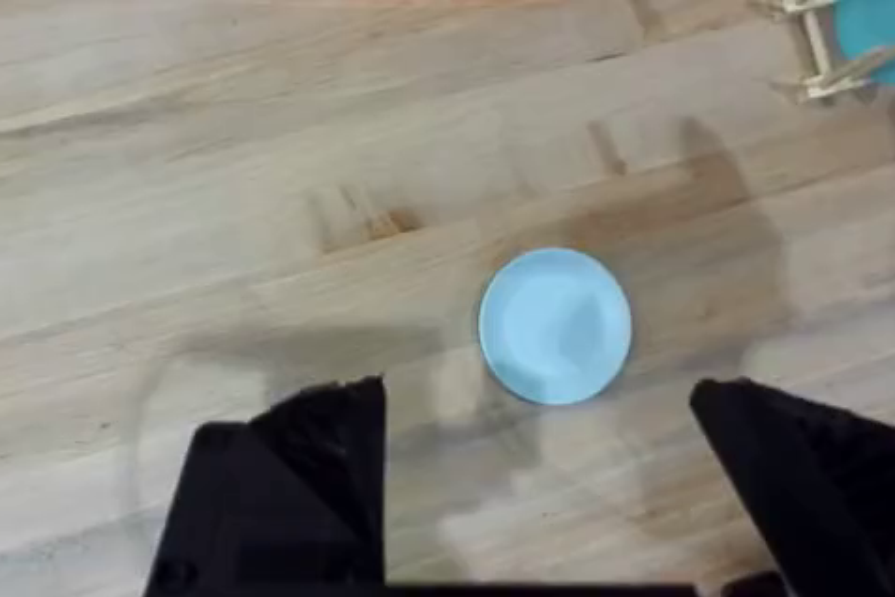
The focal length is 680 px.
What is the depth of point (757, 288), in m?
0.527
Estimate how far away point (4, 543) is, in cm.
45.8
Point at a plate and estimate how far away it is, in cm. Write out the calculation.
Pixel: (554, 316)
Opposite edges: (555, 248), (555, 404)
Size in the image = 404 − 248 = 156 px
Actual size ≈ 11.4 cm
Depth = focal length × actual size ÷ size in the image = 680 × 11.4 ÷ 156 = 49.7 cm
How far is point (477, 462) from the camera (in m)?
0.497
